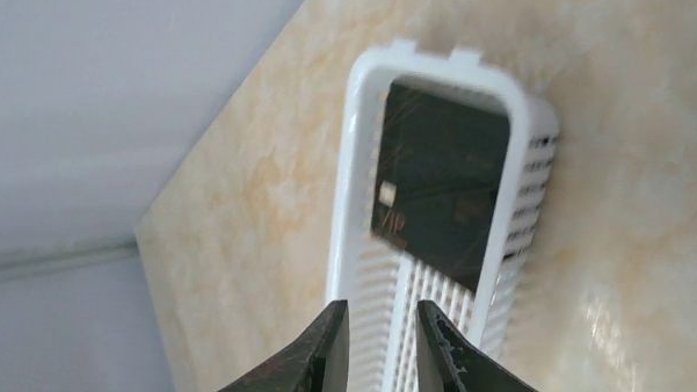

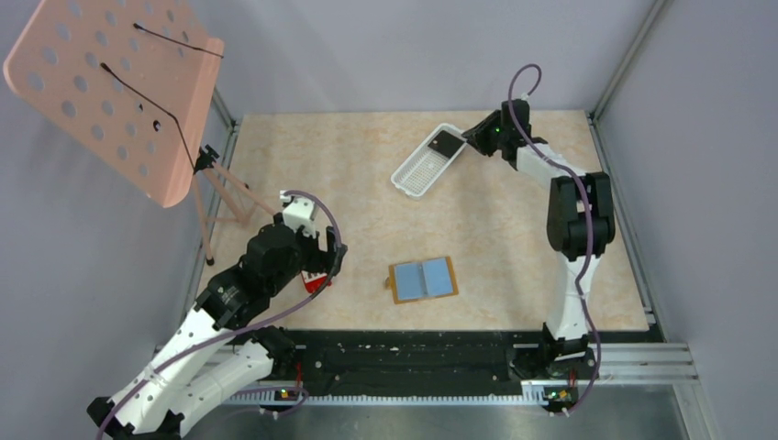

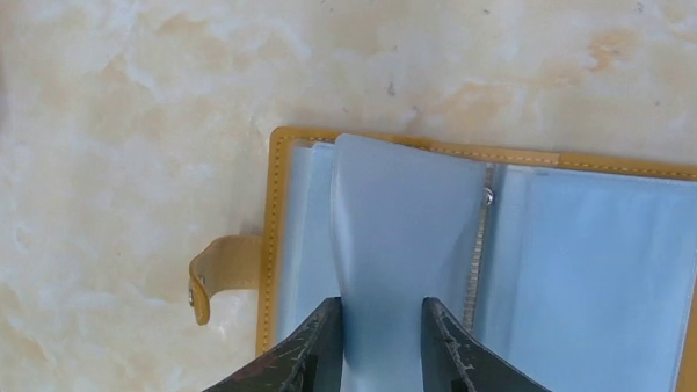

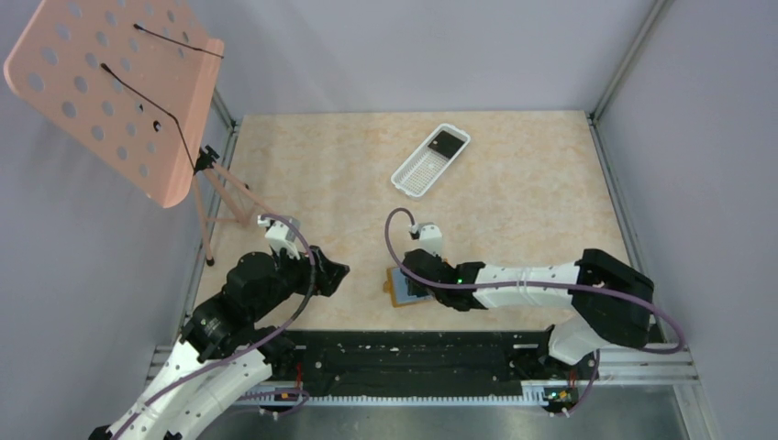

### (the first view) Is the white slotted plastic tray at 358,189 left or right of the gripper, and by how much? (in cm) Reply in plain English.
Lining my fingers up with the white slotted plastic tray at 358,189 takes a sideways move of 1.5 centimeters left.

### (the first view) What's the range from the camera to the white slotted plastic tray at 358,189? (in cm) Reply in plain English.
The camera sees the white slotted plastic tray at 358,189 at a depth of 26.5 centimeters.

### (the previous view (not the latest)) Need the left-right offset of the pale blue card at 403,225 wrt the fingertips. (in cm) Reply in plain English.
Lining my fingers up with the pale blue card at 403,225 takes a sideways move of 0.6 centimeters right.

